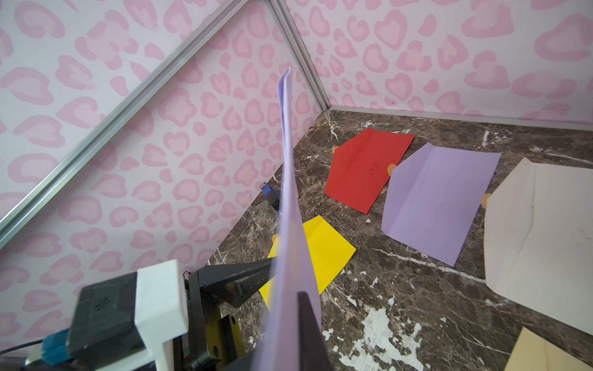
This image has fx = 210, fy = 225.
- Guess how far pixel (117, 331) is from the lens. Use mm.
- 95 mm
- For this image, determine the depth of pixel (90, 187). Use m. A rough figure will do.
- 0.48 m
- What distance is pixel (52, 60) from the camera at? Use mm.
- 388 mm
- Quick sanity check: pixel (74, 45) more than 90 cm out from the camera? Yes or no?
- No
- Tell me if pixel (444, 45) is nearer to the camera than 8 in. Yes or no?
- No
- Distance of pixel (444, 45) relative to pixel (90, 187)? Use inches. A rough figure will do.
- 32 in
